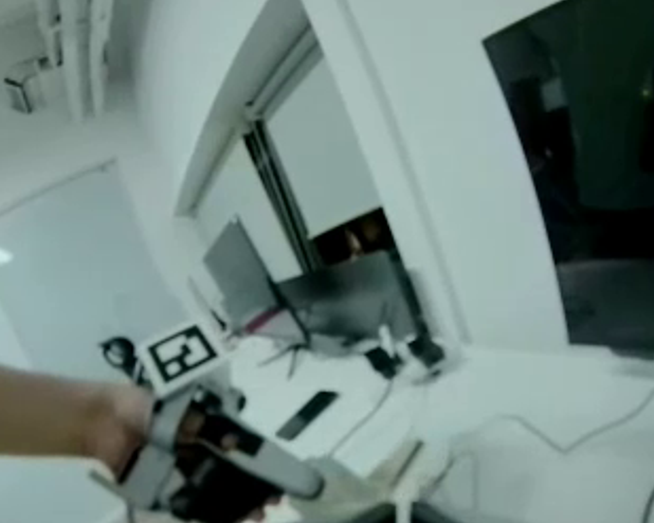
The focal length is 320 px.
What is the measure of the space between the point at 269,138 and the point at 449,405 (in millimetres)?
1326

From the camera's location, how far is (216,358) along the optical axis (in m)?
0.26

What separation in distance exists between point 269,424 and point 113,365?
50.47 inches

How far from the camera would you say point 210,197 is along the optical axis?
2.20 m

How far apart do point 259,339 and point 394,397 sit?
118.3 cm

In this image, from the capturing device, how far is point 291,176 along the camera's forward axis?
1424 mm

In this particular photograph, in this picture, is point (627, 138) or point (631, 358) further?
point (631, 358)

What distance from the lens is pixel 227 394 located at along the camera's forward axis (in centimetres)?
28.1

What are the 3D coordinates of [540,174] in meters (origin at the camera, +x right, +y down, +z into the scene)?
(0.211, -0.101, 0.288)

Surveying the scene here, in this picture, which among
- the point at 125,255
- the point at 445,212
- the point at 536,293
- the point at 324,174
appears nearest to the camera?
the point at 536,293

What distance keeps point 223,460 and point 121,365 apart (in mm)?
1657

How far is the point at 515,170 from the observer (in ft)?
1.66

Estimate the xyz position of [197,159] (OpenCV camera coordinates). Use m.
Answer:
(-0.709, -0.569, 1.806)

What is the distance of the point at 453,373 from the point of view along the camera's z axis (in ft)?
1.81

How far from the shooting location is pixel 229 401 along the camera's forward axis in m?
0.28

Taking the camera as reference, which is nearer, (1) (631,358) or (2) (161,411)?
(2) (161,411)

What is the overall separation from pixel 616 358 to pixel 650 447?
0.646ft

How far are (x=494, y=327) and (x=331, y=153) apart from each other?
2.650ft

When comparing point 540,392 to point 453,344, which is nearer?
point 540,392

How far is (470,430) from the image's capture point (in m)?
0.38

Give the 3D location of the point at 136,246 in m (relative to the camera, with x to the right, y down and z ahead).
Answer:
(-1.479, -0.167, 2.472)

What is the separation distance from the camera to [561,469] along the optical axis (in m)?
0.24

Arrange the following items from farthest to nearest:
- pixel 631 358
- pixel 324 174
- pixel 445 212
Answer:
pixel 324 174
pixel 445 212
pixel 631 358
